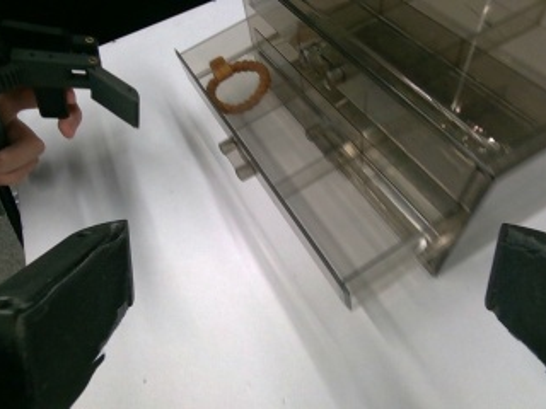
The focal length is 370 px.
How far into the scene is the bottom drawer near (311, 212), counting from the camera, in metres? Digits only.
0.265
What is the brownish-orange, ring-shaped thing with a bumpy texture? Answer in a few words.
A twisted ring or loop
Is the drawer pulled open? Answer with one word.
Yes
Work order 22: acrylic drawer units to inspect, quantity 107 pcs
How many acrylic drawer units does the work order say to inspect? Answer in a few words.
107 pcs
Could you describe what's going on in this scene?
A see-through, smoky-tinted drawer unit sits on a white surface with one drawer pulled open, and a brownish-orange ring is at one end of that drawer. Dark gripper fingers show at the left and right edges. At the upper left, a hand is next to another dark gripper-like device.
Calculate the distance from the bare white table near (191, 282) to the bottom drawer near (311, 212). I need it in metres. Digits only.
0.096
